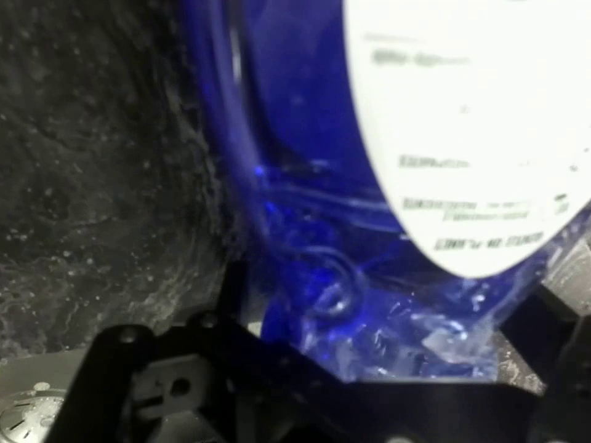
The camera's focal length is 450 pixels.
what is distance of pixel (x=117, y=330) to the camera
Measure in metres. About 0.106 metres.
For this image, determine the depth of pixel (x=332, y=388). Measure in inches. About 3.3 inches.
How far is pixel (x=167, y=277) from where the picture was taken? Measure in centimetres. About 16.0 centimetres.
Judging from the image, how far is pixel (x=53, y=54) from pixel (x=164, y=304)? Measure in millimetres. About 91 millimetres.
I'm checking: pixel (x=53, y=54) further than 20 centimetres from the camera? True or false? False.
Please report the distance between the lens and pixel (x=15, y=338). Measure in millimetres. About 162 millimetres.
